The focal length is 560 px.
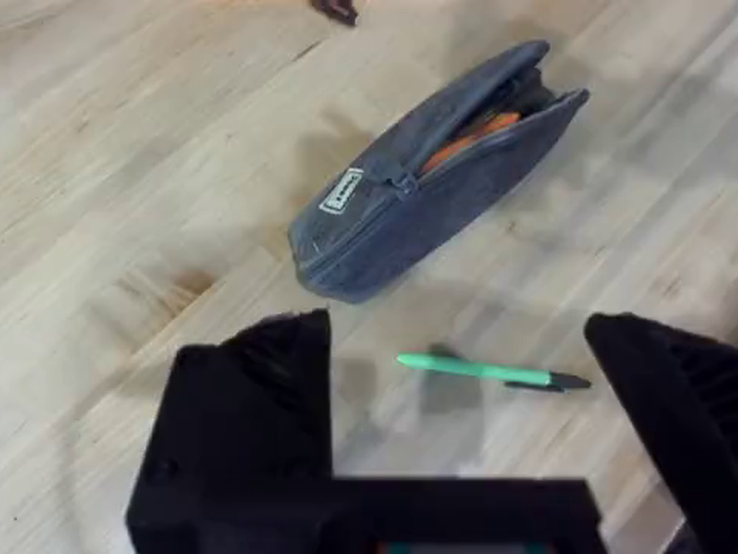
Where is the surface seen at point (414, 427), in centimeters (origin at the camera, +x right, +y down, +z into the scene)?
(3.1, 10.5, 39.2)

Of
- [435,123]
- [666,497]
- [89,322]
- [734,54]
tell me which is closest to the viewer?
[435,123]

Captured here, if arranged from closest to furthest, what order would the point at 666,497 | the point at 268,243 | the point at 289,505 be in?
1. the point at 289,505
2. the point at 268,243
3. the point at 666,497

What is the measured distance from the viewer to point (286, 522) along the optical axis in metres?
0.108

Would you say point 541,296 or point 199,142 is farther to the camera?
point 541,296

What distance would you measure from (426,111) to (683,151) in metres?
0.276

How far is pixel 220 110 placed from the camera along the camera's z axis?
0.412 metres

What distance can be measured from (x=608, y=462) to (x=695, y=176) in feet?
0.835

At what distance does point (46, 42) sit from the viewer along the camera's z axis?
393mm

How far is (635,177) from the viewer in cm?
48.1

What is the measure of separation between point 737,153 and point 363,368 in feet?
1.263

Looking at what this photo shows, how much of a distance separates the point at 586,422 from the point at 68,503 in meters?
0.358

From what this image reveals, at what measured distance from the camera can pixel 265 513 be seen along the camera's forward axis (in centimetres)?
10.9

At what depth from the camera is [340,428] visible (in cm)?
38.0

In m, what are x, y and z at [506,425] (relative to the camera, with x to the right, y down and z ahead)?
(0.098, 0.106, 0.408)

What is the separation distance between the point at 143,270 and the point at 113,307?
1.25 inches

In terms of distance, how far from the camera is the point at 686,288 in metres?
0.468

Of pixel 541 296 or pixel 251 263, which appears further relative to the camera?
pixel 541 296

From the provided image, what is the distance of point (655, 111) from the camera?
1.643 ft

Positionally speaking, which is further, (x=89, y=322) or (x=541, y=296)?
(x=541, y=296)

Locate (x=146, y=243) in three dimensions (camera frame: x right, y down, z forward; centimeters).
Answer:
(-15.4, -2.3, 37.8)

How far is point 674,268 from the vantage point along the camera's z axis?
470mm

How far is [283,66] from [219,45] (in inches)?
2.02
